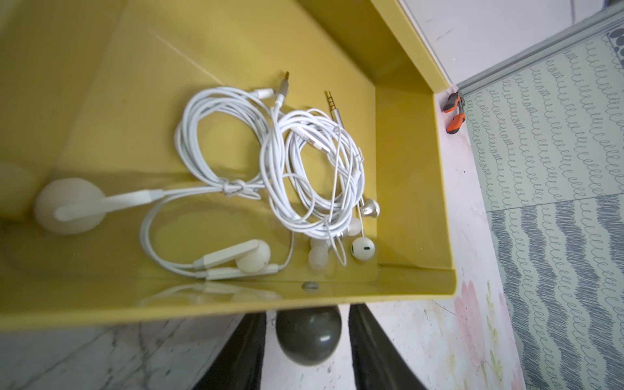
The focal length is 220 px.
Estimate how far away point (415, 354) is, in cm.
19.6
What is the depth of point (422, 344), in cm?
20.6
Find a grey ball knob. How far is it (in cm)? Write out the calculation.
Position in the image: (308, 329)
Endpoints: (278, 339), (340, 334)
Apparent span = √((340 − 278)² + (339 − 334)²) = 62 px
Real span ≈ 2.4 cm
Distance = focal length × real span ÷ apparent span = 220 × 2.4 ÷ 62 = 8.5 cm
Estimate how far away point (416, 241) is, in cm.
15.6
